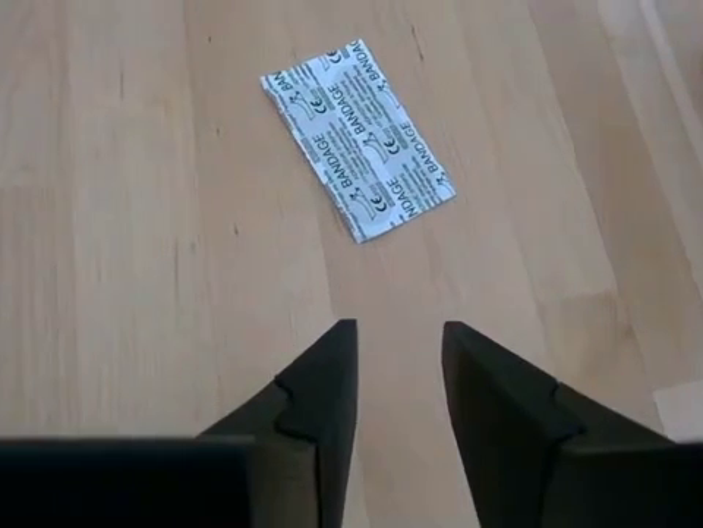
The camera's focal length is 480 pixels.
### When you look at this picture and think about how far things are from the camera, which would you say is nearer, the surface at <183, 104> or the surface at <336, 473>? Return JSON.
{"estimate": "surface at <336, 473>"}

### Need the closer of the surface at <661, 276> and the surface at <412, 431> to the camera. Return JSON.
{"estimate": "surface at <412, 431>"}

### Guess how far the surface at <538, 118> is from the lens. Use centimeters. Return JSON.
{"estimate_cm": 24.6}

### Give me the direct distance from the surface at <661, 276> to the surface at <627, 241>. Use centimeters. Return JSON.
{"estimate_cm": 2.4}

